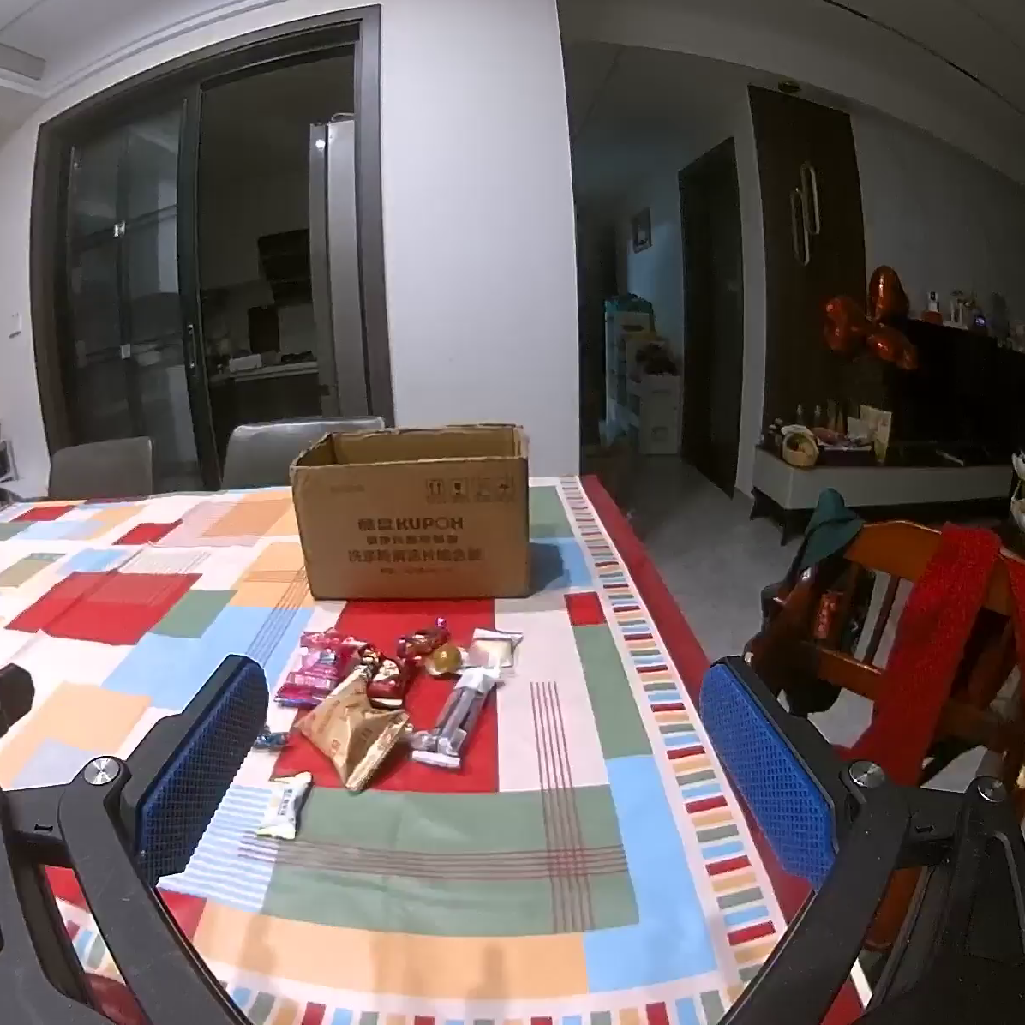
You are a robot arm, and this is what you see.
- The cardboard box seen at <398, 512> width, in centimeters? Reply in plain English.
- Measured across, the cardboard box seen at <398, 512> comes to 23.2 centimeters.
